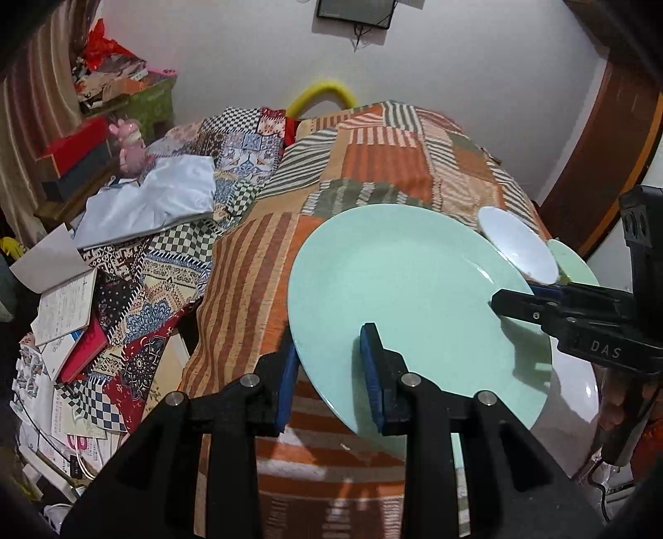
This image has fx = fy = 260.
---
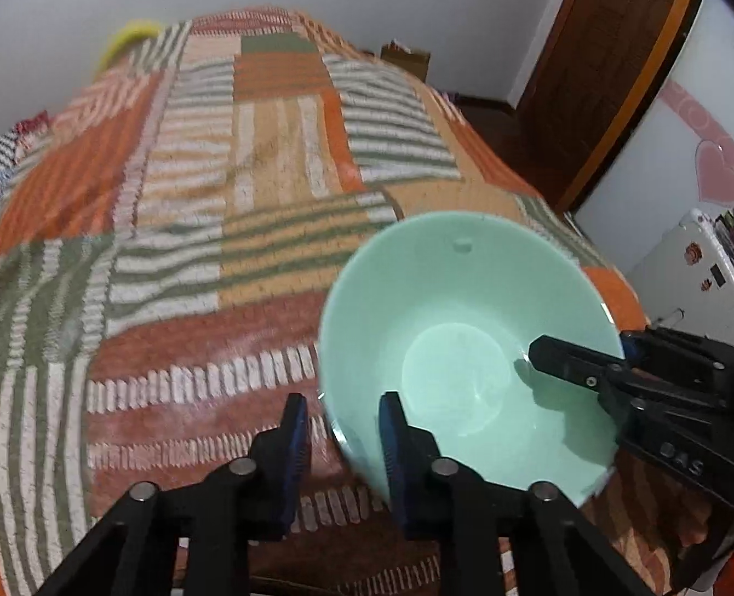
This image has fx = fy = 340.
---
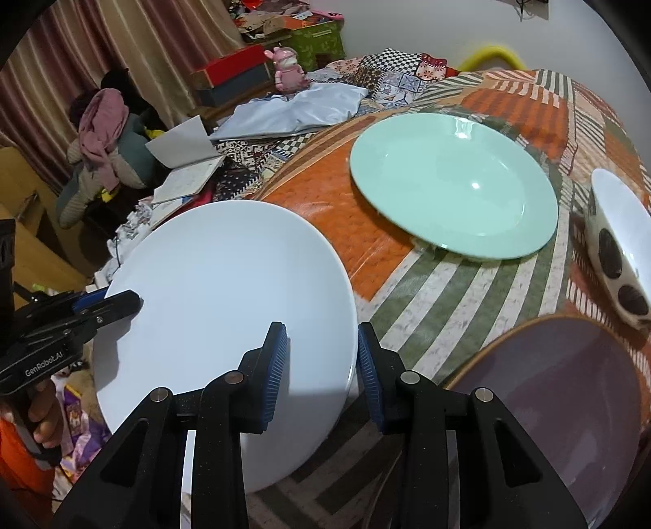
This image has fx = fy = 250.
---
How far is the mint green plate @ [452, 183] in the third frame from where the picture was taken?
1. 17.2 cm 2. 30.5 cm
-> 1.
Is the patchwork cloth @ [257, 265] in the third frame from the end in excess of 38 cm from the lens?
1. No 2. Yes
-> 1.
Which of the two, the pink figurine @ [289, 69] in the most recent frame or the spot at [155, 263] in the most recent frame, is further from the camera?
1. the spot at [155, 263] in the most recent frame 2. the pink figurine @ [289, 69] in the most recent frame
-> 2.
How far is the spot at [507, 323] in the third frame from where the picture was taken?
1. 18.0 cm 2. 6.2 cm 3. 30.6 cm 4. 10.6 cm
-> 4.
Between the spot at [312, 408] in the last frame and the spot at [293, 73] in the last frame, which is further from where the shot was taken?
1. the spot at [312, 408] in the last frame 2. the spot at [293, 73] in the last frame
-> 2.
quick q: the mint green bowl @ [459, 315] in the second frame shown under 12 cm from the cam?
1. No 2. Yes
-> 1.
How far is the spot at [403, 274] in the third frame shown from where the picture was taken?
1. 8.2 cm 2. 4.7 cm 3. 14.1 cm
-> 3.
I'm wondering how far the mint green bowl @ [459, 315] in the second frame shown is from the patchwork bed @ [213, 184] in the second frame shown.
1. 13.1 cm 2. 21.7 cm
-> 2.
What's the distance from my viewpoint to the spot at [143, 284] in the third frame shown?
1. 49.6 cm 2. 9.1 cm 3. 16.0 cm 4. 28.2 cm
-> 3.
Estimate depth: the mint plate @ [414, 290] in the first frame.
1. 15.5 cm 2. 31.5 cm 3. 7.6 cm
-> 1.
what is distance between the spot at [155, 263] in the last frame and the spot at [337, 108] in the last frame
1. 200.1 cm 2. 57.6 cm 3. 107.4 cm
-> 2.
